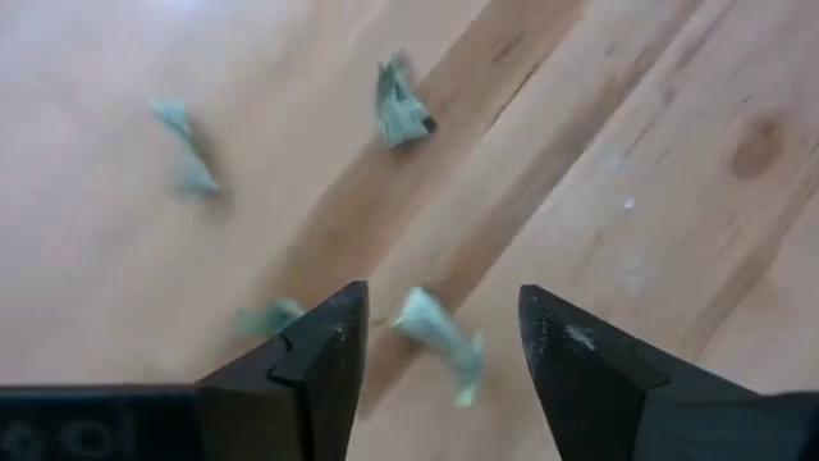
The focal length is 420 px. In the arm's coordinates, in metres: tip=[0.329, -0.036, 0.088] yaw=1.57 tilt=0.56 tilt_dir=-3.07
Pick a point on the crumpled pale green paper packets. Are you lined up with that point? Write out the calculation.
Crumpled pale green paper packets: at (442, 338)
Going straight down, the gripper lands at: (444, 315)
Error right in the image: about -0.002 m
Error up in the image: about -0.011 m
Image right, in the arm's axes = (cos(yaw), sin(yaw)) = (cos(1.57), sin(1.57)) = (0.001, 1.000)
Image up, in the arm's axes = (-sin(yaw), cos(yaw)) = (-1.000, 0.001)
Move = error right * image right + error up * image up = -0.002 * (0.001, 1.000) + (-0.011) * (-1.000, 0.001) = (0.011, -0.002) m
Target = tip + move = (0.329, -0.036) + (0.011, -0.002) = (0.340, -0.038) m
Distance to move = sqrt(0.011^2 + (-0.002)^2) = 0.011 m
Lined up (within 0.02 m)? 0.011 < 0.02, so yes
